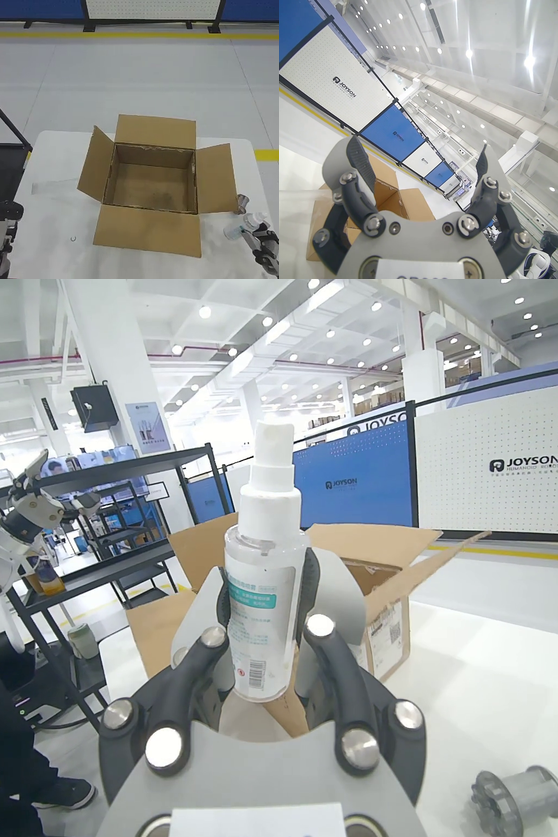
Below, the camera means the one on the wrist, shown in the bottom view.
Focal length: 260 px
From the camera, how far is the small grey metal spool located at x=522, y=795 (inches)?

It's roughly 8.4in from the lens.

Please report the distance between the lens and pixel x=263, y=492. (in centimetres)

It's 10.2cm away.

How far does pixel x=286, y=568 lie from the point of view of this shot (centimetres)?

That's 11.0cm.

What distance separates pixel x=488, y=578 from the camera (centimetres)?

Roughly 162.5cm from the viewpoint.

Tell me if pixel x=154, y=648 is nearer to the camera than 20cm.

No

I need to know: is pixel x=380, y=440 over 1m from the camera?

Yes

